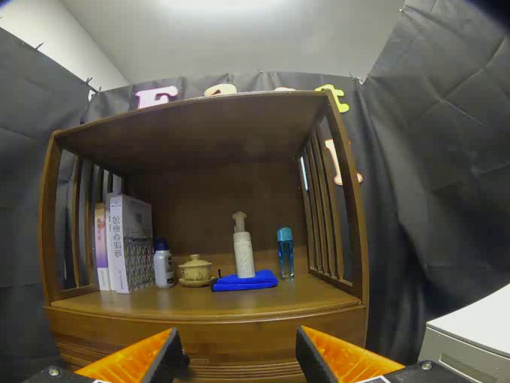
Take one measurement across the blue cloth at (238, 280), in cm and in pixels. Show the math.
True size ~ 13.1 cm
Edge pixels: (214, 283), (276, 277)
Size in the image = sqrt((276 - 214)**2 + (283 - 277)**2) = 62 px
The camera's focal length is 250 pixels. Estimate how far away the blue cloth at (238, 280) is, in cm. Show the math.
Distance = focal length * true size / size in the image = 250 * 13.1 / 62 = 52.8 cm
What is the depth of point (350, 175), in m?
0.309
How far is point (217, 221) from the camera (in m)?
0.684
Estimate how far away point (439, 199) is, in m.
0.725
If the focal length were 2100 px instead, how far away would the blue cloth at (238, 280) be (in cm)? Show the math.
Distance = focal length * true size / size in the image = 2100 * 13.1 / 62 = 443.7 cm
